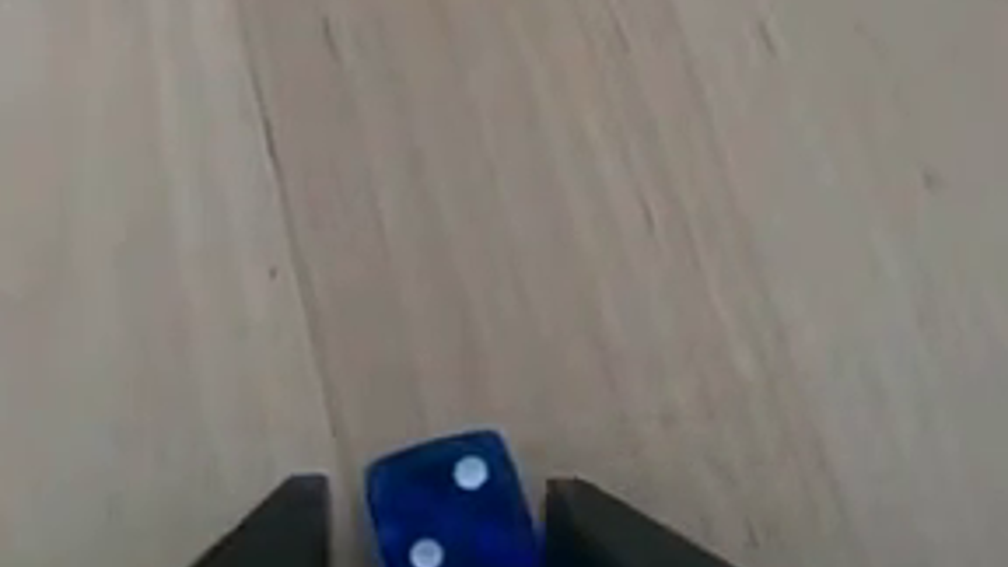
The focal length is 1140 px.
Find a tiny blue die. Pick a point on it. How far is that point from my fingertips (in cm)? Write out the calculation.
Where the fingertips would meet: pixel (453, 528), depth ≈ 10.9 cm
Tiny blue die: pixel (449, 523), depth ≈ 10.2 cm
Forward = object depth − fingertip depth = 10.2 − 10.9 = -0.7 cm
Right of the fingertips ≈ -0.1 cm
Down from the fingertips ≈ -0.2 cm
Total distance = √(forward² + right² + down²) = √((-0.7)² + (-0.1)² + (-0.2)²) = 0.7 cm
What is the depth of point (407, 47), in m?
0.123
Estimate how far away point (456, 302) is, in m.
0.115
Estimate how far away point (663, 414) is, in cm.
11.0
